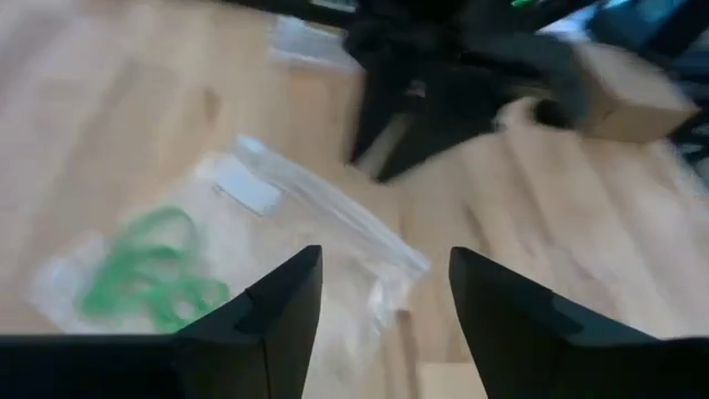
Q: sideways and vertical correction to aim the gripper at the cardboard box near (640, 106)? Roughly is fine.
A: 28 centimetres right / 2 centimetres up
Q: Give the depth of the cardboard box relative to the camera. Roughly is fine.
A: 37 centimetres
